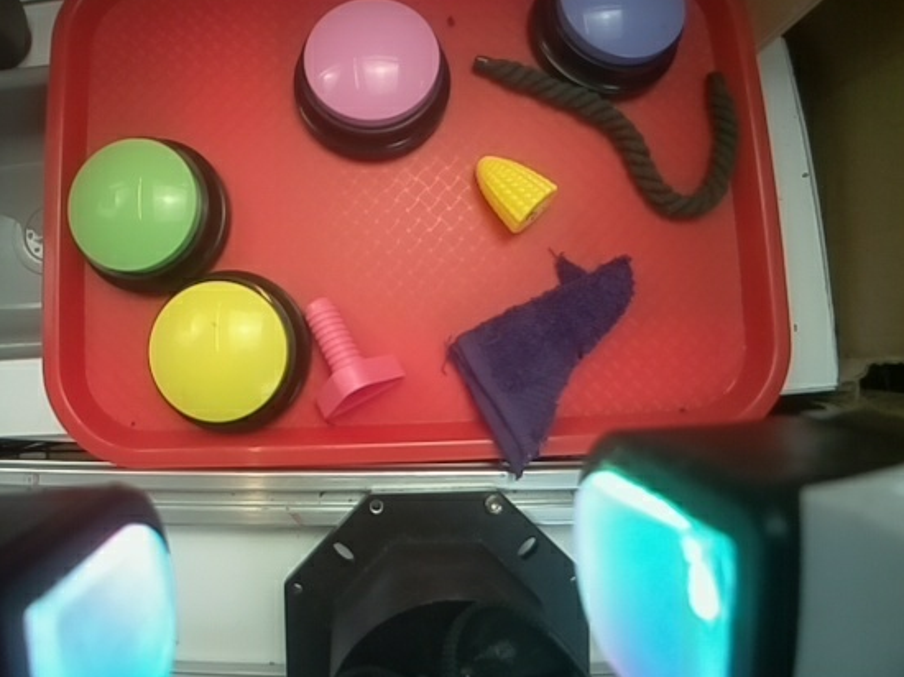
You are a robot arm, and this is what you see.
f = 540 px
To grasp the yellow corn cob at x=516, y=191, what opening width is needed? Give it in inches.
1.1
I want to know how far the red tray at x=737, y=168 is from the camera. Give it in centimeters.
29.7
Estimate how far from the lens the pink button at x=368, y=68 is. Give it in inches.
10.6
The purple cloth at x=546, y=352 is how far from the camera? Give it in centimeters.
28.1
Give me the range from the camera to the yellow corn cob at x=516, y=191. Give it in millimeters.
272
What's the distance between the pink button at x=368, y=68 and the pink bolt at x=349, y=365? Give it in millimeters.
150
